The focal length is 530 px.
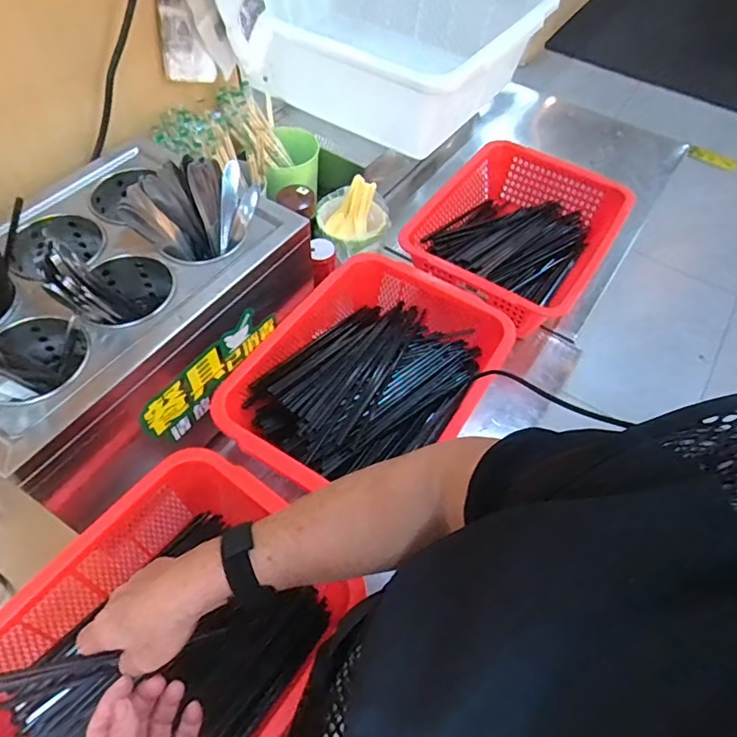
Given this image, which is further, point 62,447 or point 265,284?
point 265,284

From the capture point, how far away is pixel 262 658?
0.52 m

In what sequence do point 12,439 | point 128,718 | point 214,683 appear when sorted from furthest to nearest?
point 214,683
point 12,439
point 128,718

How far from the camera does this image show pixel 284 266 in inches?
25.20

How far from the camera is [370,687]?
0.793 feet

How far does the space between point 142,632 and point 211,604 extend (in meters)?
0.06

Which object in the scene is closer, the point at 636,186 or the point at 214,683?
the point at 214,683

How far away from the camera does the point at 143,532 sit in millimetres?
573

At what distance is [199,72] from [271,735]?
0.80 meters

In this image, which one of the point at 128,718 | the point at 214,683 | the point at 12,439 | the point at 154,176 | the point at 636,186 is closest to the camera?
the point at 128,718

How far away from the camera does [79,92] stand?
0.65 m

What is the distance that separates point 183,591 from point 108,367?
0.22m

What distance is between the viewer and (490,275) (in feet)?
2.92

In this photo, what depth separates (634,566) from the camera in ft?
0.61

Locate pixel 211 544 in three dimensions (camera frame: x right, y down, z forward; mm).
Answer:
(-124, 140, 422)

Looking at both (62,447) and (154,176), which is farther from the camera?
(154,176)

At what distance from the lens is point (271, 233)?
616 millimetres

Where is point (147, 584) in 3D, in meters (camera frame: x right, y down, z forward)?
(-0.175, 0.171, 0.422)

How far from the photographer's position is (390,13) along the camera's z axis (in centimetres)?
112.3

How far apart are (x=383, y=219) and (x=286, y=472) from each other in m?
0.46

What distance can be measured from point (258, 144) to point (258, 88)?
11.6 cm

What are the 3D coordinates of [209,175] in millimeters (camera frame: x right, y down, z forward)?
(-180, -219, 605)

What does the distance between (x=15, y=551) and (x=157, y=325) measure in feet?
1.18
